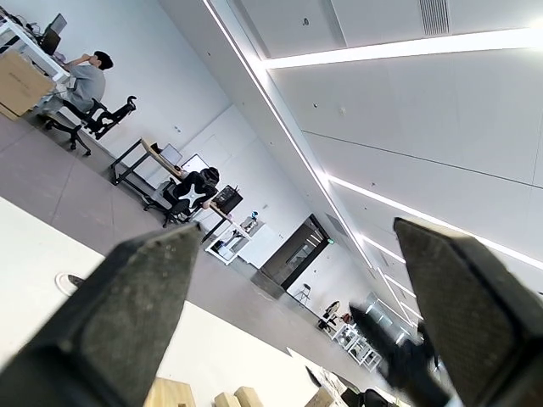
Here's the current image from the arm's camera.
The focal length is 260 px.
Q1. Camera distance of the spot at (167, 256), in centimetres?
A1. It's 6.9 cm away.

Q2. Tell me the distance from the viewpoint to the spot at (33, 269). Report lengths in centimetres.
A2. Its depth is about 33.2 cm.

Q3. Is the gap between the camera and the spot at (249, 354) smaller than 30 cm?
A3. no

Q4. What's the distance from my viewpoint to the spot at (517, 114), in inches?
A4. Looks like 63.5 in.

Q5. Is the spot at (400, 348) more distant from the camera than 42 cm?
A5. no

